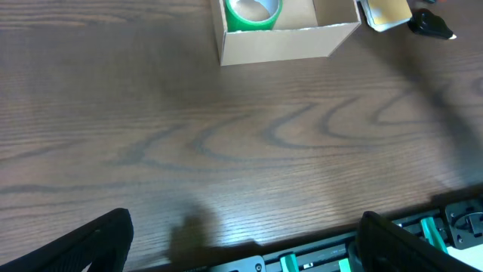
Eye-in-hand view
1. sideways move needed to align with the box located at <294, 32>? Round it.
7 cm right.
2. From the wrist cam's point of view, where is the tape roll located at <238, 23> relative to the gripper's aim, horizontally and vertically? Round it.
1 cm left; 6 cm up.
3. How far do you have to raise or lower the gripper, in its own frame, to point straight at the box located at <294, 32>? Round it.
5 cm up.
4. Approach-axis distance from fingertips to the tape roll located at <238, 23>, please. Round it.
32 cm.
